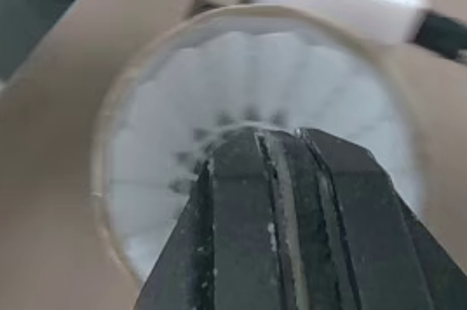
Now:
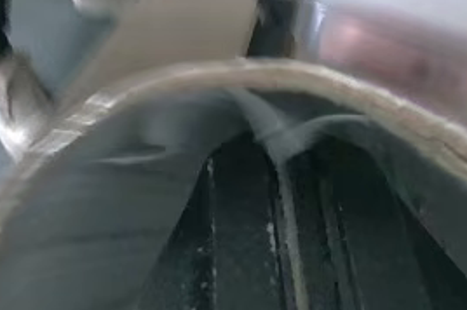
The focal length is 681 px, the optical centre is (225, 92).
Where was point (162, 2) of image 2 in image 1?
[67, 45]
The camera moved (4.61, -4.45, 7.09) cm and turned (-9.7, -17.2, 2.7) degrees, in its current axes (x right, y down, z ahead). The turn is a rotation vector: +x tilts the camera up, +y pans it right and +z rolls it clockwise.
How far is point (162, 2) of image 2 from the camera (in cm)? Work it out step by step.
Same point in image 1: (67, 45)
Lens distortion: small
Without the rotation = (67, 45) rotated by (9.7, 17.2, -2.7) degrees = (269, -69)
Parallax in x = 269 − 162 = 107 px
Pixels from centre = 269 − 225 = 44 px
Depth = (focal length × move right − pixels from centre × move ahead) / parallax = (681 × 4.61 − 44 × 7.09) / 107 = (3139.41 − 311.96) / 107 = 2827.45 / 107 = 26.4 cm
